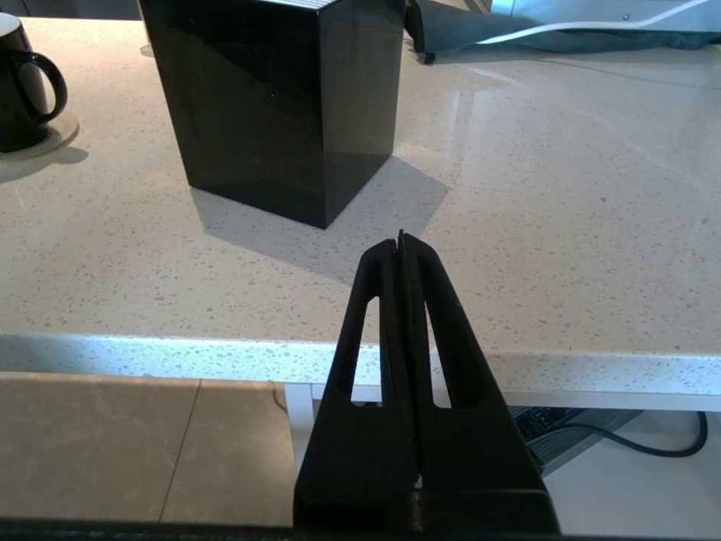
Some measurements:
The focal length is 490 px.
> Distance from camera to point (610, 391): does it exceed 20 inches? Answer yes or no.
No
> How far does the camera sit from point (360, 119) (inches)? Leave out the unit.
13.1
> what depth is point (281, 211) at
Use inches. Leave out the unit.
13.6
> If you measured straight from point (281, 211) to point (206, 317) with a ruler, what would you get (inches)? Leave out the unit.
4.1
